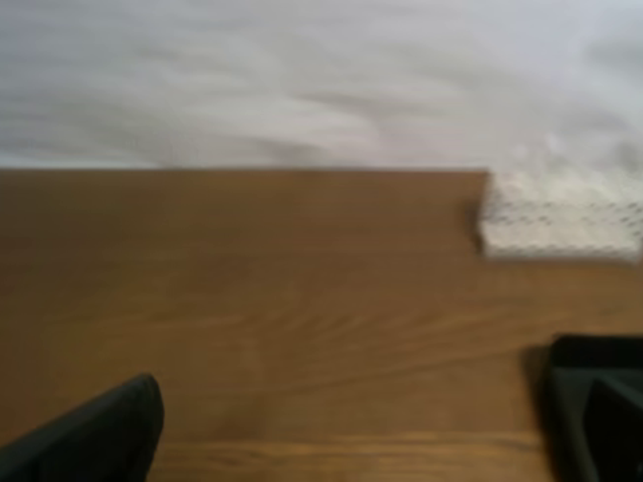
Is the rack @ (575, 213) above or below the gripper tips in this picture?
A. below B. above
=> B
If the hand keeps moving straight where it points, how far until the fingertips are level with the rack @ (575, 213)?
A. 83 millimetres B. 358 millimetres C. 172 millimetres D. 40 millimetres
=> B
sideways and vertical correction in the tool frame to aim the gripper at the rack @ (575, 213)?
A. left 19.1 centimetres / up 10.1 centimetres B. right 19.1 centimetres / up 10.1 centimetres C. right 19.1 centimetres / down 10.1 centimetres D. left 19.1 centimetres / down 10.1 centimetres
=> C
